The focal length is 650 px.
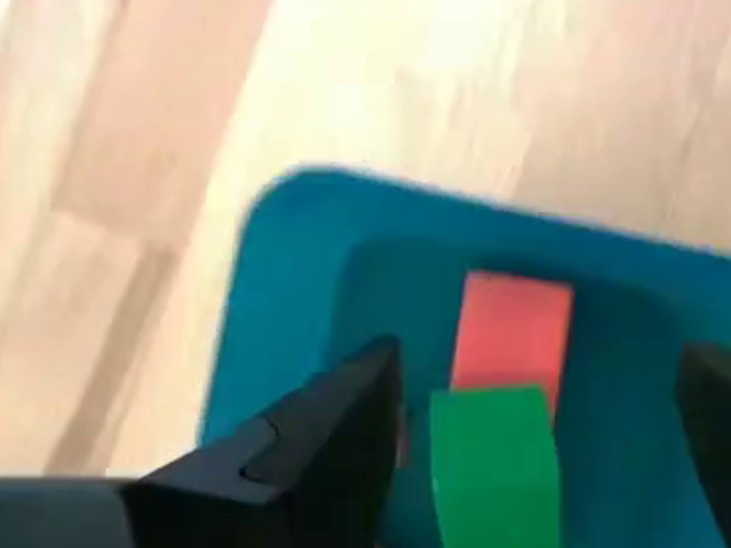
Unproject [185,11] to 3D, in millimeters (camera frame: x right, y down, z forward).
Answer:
(-57, -85, 217)

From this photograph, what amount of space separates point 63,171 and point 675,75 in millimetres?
199

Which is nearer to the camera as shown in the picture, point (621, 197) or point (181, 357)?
point (621, 197)

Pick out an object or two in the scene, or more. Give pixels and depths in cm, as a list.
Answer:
- red rectangular block [515,327]: 16.7 cm
- green rectangular block [495,491]: 14.1 cm

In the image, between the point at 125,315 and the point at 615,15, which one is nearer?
the point at 615,15

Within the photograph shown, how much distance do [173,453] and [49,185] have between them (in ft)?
0.32

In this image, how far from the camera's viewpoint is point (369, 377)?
8.9 centimetres

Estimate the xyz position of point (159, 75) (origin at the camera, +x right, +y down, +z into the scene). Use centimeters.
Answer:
(-6.5, -6.4, 21.9)

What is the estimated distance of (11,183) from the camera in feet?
0.75

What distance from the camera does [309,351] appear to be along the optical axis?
0.688 ft

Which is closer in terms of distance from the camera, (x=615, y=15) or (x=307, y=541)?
(x=307, y=541)

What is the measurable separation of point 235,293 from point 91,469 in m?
0.11

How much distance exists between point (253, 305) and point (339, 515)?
0.09 meters

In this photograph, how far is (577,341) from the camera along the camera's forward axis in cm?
19.7

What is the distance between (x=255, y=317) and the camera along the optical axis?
0.528ft

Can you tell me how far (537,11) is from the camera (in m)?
0.20

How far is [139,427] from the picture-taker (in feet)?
0.73

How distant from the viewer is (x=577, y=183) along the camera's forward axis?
19.6 cm
